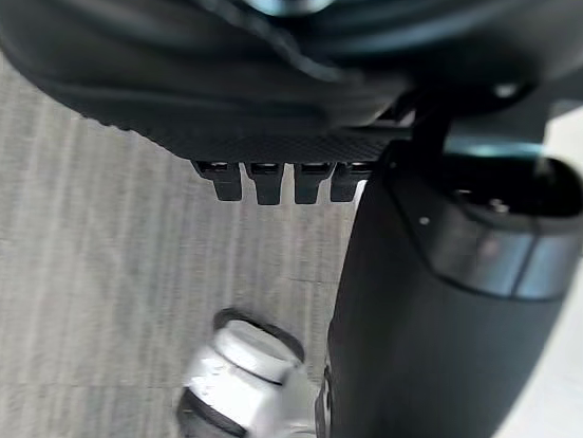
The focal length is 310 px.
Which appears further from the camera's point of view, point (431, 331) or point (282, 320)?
point (282, 320)

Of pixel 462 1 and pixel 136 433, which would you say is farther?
pixel 136 433

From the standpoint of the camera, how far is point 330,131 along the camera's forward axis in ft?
0.219

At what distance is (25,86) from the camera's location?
583 millimetres

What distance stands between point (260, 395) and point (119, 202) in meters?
0.490

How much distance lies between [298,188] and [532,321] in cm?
9.7

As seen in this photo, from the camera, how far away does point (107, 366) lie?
0.535 m

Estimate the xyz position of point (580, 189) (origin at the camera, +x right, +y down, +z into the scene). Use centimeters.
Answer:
(4.5, -0.4, 5.0)

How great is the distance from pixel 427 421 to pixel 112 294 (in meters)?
0.615

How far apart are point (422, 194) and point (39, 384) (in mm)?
689

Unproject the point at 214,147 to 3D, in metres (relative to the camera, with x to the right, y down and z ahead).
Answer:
(-0.019, -0.018, 0.080)

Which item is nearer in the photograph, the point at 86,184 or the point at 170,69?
the point at 170,69

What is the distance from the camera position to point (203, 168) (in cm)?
11.3

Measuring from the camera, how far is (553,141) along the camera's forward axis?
0.322 m

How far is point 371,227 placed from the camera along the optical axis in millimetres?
63

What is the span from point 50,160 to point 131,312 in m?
0.309

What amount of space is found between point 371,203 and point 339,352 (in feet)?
0.119

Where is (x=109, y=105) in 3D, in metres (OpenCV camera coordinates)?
(-0.031, -0.019, 0.055)

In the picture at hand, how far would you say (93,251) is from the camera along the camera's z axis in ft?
1.837

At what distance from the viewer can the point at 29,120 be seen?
571 mm

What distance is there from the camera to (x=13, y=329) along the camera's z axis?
0.506m
